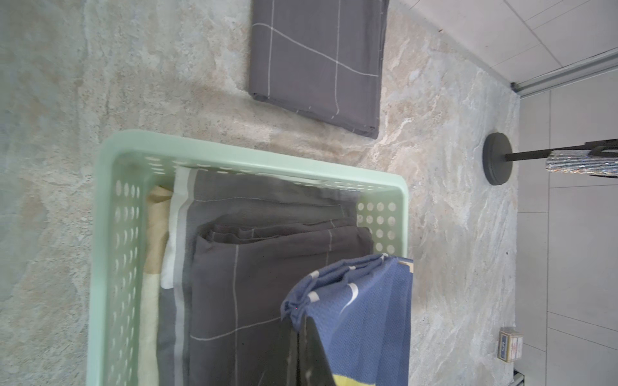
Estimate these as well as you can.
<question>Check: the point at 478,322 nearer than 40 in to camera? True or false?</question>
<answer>true</answer>
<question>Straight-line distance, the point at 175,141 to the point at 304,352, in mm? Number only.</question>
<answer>124</answer>
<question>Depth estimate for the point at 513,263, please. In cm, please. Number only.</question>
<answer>55.9</answer>
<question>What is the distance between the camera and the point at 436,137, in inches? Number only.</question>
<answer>15.4</answer>
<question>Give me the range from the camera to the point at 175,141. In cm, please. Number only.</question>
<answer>12.8</answer>
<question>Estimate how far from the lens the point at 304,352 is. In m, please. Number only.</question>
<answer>0.071</answer>
